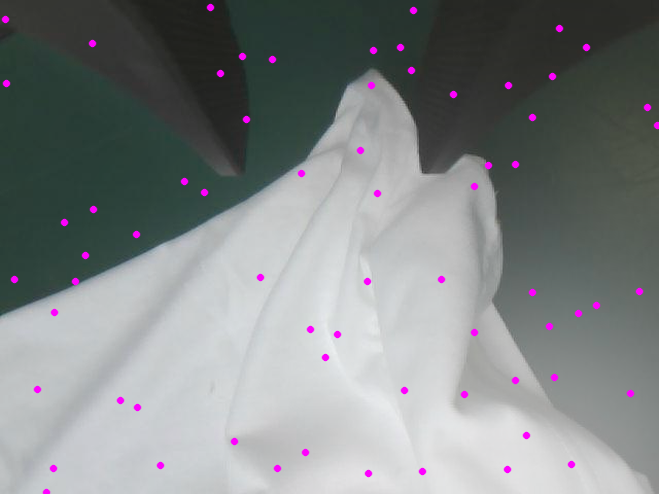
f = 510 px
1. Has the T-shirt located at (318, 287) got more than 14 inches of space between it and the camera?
Nope.
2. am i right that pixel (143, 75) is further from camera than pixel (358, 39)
Nope.
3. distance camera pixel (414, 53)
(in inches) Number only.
9.5
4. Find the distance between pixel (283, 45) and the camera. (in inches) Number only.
10.2
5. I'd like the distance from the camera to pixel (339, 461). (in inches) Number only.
8.2
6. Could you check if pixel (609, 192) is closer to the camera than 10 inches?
Yep.
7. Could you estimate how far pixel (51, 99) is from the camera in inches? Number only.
11.3
